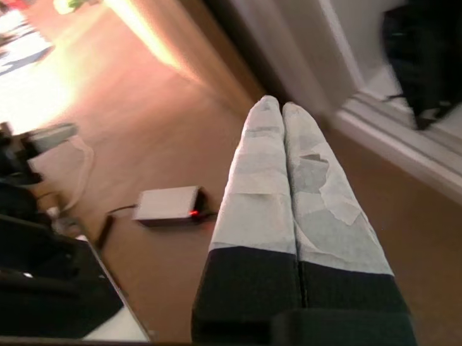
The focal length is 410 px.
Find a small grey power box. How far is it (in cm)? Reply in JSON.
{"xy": [171, 207], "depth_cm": 117.6}
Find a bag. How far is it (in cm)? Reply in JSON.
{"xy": [460, 46], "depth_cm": 87.0}
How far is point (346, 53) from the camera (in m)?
0.97
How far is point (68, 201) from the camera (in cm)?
150.5
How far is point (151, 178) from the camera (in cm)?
136.7
